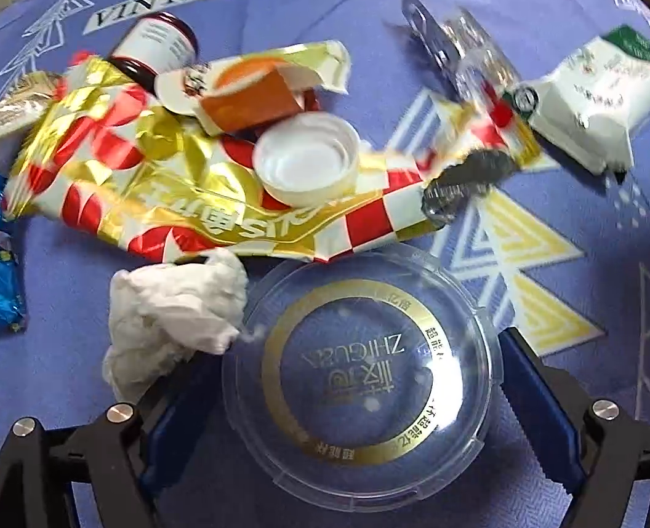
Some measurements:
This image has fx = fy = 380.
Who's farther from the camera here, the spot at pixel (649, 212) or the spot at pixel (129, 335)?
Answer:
spot at pixel (649, 212)
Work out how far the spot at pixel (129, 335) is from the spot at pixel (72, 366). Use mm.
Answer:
67
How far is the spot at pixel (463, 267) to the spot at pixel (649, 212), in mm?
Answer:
116
